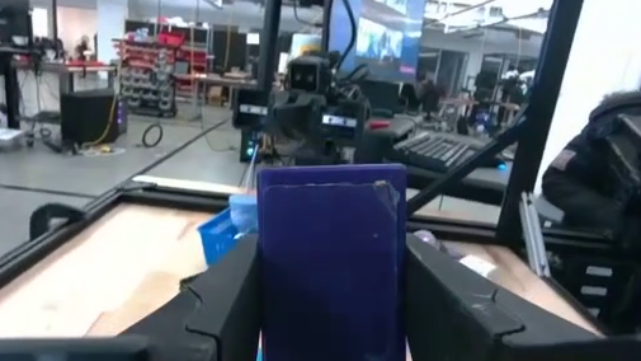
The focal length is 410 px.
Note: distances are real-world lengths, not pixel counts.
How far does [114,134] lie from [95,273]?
171.32 inches

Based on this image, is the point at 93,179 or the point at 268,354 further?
the point at 93,179

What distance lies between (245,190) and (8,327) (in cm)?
53.0

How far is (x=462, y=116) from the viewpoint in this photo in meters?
4.849

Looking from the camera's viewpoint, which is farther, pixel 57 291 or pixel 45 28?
pixel 45 28

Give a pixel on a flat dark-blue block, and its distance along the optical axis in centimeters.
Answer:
(330, 280), 9.1 centimeters

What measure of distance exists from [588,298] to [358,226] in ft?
2.910

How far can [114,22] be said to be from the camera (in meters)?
4.839

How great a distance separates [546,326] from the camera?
0.207ft

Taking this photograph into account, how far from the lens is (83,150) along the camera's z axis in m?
3.996

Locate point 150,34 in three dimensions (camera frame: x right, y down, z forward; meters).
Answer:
(-2.139, -1.827, 5.001)

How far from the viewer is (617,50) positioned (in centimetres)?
360.1

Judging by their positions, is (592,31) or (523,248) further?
(592,31)

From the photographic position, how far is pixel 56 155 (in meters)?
3.740

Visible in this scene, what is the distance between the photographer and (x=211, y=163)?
4135 mm

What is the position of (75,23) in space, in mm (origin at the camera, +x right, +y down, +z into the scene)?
(-2955, -1893, 4721)

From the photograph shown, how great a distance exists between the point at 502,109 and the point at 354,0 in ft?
14.135

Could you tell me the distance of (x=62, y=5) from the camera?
464.2 cm
